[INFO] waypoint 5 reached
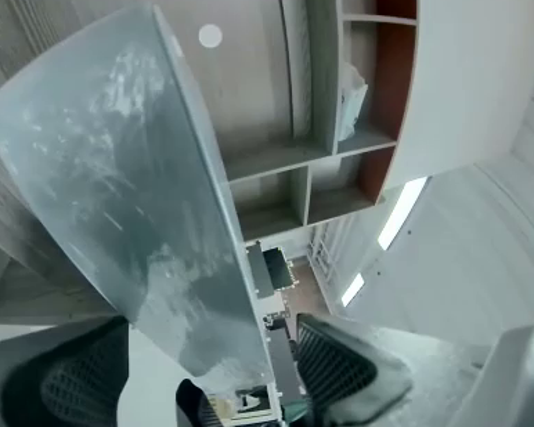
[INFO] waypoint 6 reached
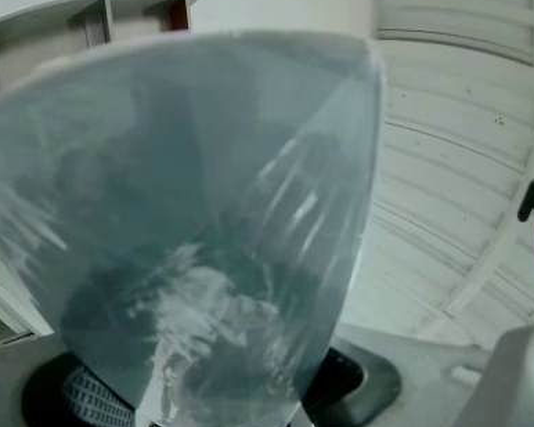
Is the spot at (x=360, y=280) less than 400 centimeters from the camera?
Yes
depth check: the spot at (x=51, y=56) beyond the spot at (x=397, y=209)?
No
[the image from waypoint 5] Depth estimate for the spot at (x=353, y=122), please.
50.4 centimeters
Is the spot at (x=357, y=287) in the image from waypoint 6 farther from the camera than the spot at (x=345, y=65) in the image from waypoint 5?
Yes
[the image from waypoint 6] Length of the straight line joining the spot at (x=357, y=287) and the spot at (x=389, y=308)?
40.1 centimeters
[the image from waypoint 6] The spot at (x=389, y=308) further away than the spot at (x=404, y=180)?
Yes
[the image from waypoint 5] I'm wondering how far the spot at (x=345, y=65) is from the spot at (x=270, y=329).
261.7 centimeters
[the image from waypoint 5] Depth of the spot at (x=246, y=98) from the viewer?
47.5 centimeters
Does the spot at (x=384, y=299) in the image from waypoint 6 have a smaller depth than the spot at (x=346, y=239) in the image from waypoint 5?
Yes
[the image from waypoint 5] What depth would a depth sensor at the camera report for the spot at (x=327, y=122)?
48.5 centimeters
